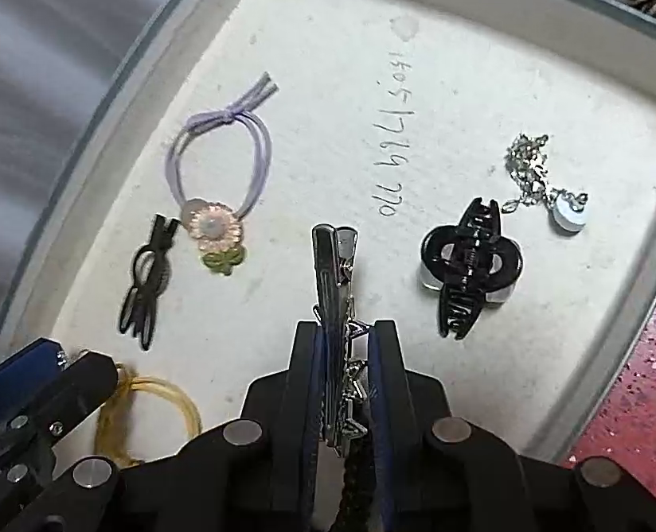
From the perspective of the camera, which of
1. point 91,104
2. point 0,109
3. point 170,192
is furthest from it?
point 91,104

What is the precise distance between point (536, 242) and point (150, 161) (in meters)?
0.17

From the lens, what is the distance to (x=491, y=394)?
14.1 centimetres

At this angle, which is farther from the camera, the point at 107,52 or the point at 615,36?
the point at 107,52

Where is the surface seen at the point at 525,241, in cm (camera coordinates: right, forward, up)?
(6.2, 14.4, 0.7)

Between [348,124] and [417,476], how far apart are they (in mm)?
133

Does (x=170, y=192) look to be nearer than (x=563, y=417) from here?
No

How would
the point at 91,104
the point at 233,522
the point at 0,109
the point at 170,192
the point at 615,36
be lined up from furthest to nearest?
1. the point at 91,104
2. the point at 0,109
3. the point at 170,192
4. the point at 615,36
5. the point at 233,522

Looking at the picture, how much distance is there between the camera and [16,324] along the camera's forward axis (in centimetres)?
20.2

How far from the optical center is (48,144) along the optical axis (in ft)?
1.25

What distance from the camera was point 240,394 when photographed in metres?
0.17

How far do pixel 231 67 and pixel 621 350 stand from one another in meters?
0.19

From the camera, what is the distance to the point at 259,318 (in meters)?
0.17

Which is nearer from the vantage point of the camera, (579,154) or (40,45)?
(579,154)

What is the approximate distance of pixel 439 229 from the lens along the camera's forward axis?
5.08 inches

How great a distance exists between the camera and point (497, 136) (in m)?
0.15

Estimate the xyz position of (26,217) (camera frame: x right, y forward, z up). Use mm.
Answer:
(-310, 434, 42)

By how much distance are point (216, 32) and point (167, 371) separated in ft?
0.51

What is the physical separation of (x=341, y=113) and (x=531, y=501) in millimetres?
147

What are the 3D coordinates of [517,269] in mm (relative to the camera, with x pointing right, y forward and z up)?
(49, 122, -2)

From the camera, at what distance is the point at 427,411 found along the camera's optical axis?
0.284 ft

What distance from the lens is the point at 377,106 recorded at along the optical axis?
170 mm

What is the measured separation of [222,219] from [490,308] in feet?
0.32
